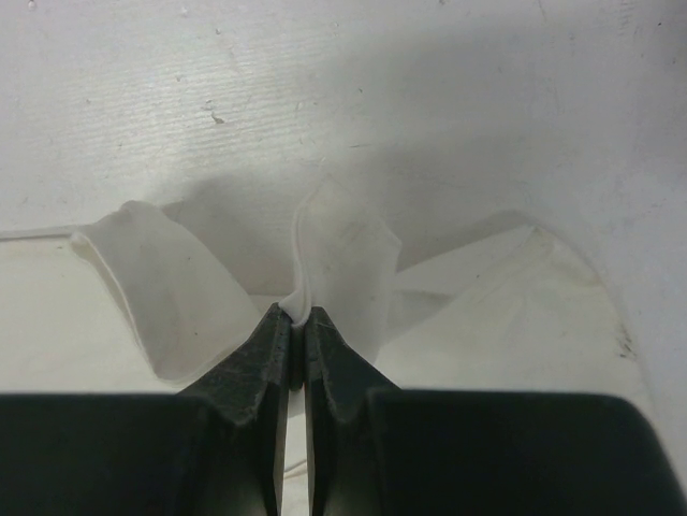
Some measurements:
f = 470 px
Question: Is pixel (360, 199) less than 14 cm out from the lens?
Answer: no

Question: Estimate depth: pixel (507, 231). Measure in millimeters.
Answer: 224

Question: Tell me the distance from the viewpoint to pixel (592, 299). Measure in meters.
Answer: 0.237

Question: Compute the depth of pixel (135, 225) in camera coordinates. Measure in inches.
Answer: 7.8

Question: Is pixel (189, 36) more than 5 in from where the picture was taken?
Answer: yes

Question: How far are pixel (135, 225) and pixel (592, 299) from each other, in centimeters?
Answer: 21.9

